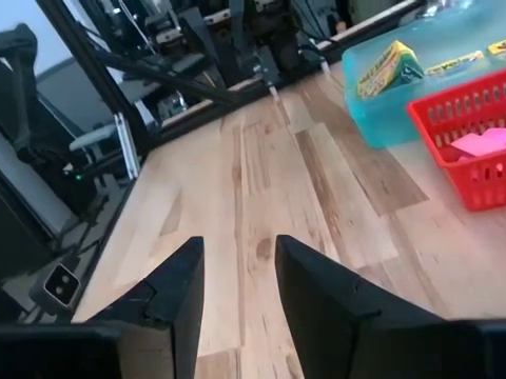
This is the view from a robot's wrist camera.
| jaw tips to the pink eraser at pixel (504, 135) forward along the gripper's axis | 7.6 inches. |
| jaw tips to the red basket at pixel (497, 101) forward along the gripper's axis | 8.3 inches. |
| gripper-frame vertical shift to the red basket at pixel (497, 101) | Up: 1.0 inches. |
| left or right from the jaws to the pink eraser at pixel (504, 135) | Right. |
